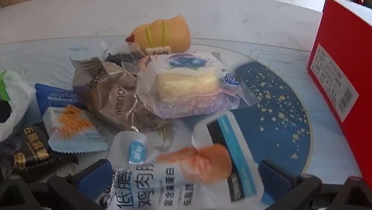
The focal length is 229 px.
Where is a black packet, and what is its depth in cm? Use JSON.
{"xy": [29, 157], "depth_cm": 13.2}
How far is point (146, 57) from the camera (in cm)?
20.5
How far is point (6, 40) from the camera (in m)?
0.345
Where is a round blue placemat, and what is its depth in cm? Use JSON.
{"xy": [277, 120], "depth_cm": 20.7}
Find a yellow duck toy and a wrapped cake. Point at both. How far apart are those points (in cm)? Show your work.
Yellow duck toy: pixel (166, 33), depth ≈ 24.8 cm
Wrapped cake: pixel (188, 86), depth ≈ 18.3 cm
Difference in the image plane ≈ 7.0 cm
Depth difference = 24.8 - 18.3 = 6.5 cm
Total distance = √(difference in the image plane² + depth difference²) = √(7.0² + 6.5²) = 9.6 cm
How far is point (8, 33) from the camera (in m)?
0.375
